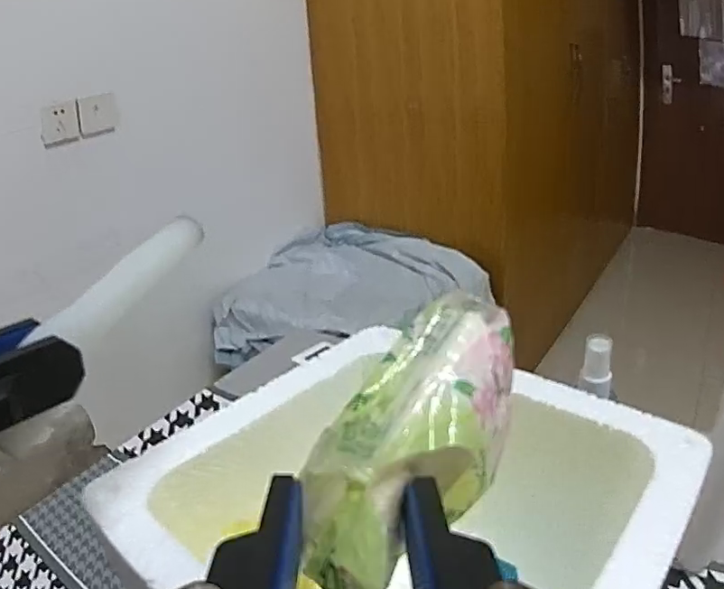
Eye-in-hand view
1. what depth is the point at column 673, row 277 at
(in feet) Roughly is fine.
~9 ft
2. Now determine: the point at column 651, row 187 or the point at column 443, row 408, which is farther from the camera?
The point at column 651, row 187
3. The green-wrapped tissue pack near column 424, row 413 closer than 0.71 ft to the lens? Answer yes or no.
Yes
